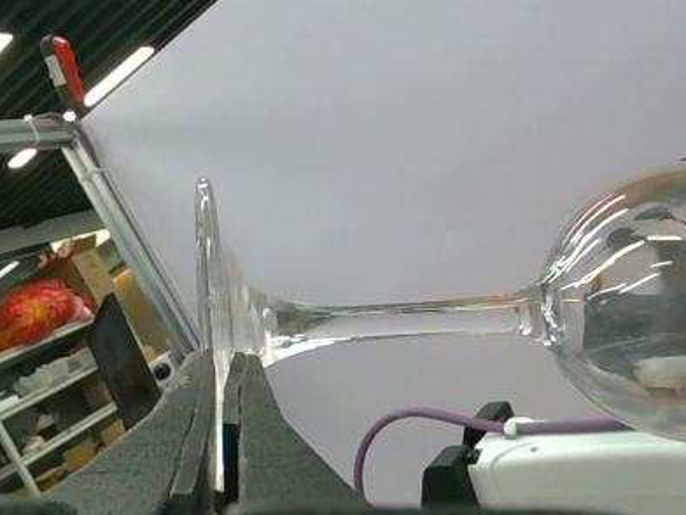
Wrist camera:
So how far away from us is point (x=27, y=398) in this picture? (in metres)

4.30 m

Along the viewing direction, how far away is point (x=34, y=405)? (in metres)

4.36 m

Based on this photo, what's the distance between point (x=34, y=405) and point (x=58, y=230)? (in metres)

1.37 m

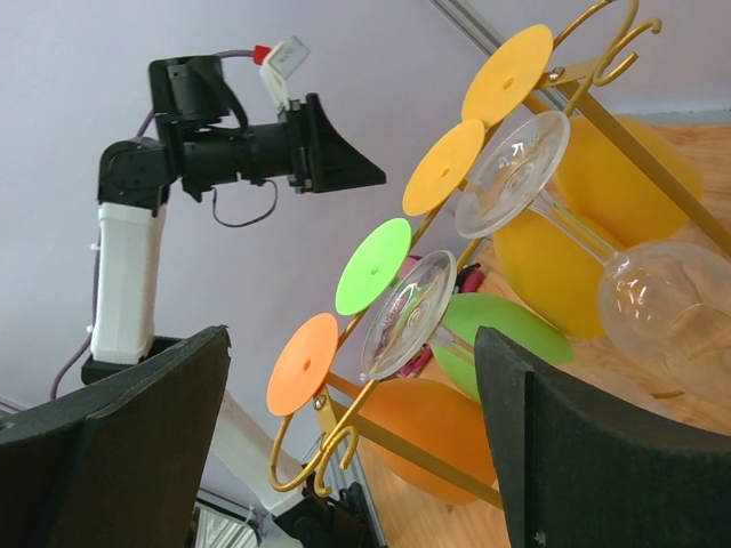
So how far away from us is point (x=545, y=486) in this picture? (in metres)

0.09 m

Along the viewing direction, how far away is point (x=123, y=227)? (in metres)

0.50 m

Based on this photo, what's the distance between point (x=24, y=39) and point (x=612, y=53)? (in metres)

0.83 m

